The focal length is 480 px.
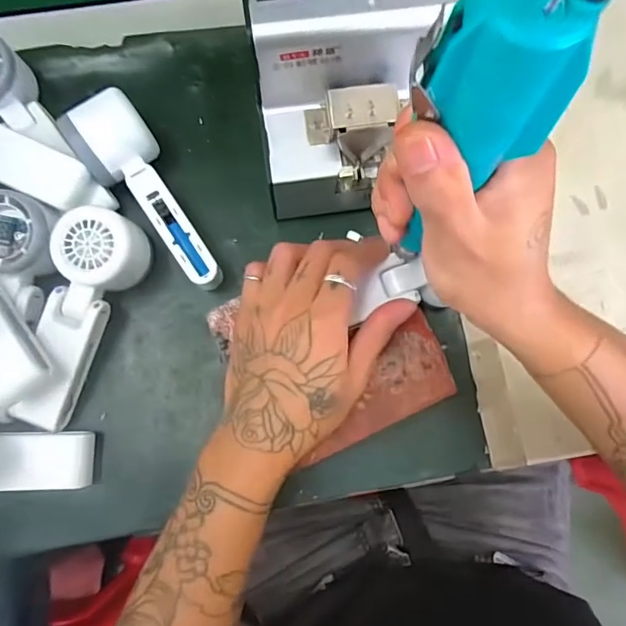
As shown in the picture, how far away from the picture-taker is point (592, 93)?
42.2cm

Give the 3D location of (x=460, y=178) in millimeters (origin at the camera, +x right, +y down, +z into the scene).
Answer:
(57, -52, 188)

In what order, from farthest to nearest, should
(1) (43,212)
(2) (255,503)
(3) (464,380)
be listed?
(3) (464,380) → (1) (43,212) → (2) (255,503)

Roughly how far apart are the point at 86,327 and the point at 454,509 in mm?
409

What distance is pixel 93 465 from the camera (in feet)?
1.211

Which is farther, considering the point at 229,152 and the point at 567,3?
the point at 229,152

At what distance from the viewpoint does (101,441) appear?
37.4cm

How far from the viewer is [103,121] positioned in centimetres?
35.5

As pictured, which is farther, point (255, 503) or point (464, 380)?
point (464, 380)

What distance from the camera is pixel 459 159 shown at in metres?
0.183

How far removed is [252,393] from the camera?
294 mm

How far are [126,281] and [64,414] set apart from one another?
108 mm

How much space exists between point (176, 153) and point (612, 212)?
0.373 meters

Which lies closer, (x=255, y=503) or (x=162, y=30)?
(x=255, y=503)

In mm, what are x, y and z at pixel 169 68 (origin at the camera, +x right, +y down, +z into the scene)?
(-124, -212, 417)

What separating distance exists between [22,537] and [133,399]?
125 millimetres

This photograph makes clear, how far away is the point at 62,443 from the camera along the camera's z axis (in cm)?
35.8

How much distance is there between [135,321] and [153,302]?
2.0cm

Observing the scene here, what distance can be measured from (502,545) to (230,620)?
0.321m

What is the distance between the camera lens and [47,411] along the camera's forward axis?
35.0 cm

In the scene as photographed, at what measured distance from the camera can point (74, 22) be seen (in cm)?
40.0

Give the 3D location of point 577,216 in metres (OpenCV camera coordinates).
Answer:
(0.225, -0.082, 0.410)

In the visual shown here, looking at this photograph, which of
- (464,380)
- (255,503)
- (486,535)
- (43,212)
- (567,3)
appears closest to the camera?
(567,3)
